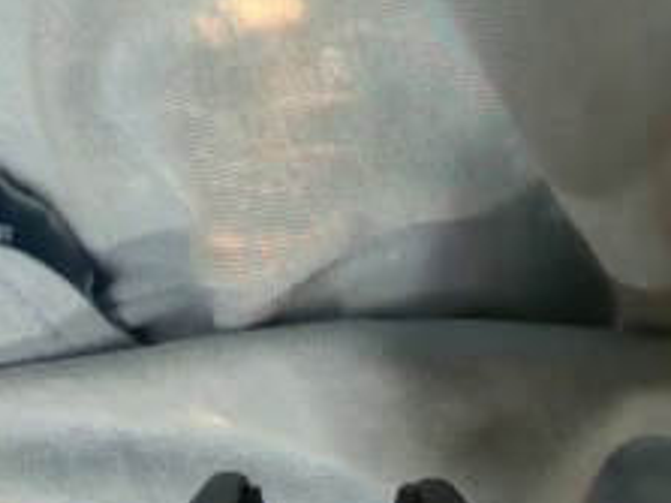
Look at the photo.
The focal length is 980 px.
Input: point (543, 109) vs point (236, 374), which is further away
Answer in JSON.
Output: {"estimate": "point (236, 374)"}
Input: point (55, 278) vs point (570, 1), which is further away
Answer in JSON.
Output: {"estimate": "point (55, 278)"}
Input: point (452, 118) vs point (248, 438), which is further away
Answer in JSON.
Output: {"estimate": "point (248, 438)"}
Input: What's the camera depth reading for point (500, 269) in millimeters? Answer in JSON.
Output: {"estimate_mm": 139}
